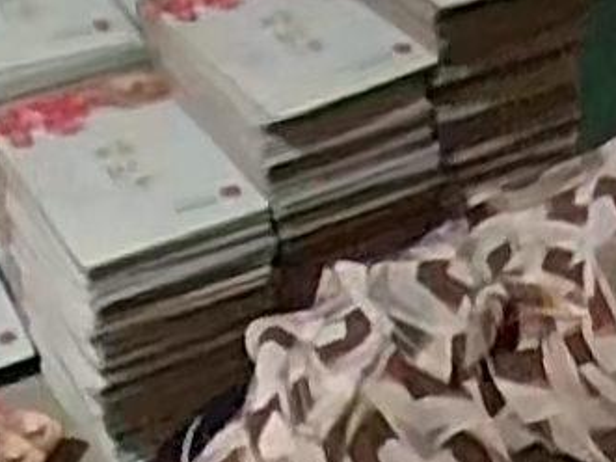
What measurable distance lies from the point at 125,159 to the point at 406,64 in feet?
0.460

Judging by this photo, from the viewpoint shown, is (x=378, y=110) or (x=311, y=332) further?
(x=378, y=110)

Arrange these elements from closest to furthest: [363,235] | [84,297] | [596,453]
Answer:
[596,453], [84,297], [363,235]

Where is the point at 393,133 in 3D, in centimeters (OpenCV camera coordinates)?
(4.0, -4.5, 61.6)

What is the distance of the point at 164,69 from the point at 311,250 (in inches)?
5.03

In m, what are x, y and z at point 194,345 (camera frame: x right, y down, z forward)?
(-0.052, 0.053, 0.623)

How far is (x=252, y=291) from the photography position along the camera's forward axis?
623 millimetres

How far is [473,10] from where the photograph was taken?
601 millimetres

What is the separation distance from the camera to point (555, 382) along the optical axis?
1.175 feet

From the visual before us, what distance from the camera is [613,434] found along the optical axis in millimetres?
360

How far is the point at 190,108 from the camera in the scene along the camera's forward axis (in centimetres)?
62.2

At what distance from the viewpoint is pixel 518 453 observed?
1.227 feet

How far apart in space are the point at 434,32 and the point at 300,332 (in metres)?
0.232

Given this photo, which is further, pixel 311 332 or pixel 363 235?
pixel 363 235

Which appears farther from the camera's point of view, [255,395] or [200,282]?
[200,282]

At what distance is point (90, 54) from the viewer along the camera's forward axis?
0.685 m

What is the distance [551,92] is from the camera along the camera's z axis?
64.6 centimetres

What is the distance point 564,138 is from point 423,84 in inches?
3.94

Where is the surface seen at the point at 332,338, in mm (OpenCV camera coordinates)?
(7, 32, 401)

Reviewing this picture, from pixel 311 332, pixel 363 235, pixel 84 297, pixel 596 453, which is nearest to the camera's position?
pixel 596 453

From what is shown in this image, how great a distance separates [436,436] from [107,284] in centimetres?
24.4

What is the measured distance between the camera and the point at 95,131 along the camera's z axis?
649 mm

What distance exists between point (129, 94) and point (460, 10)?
18.1cm
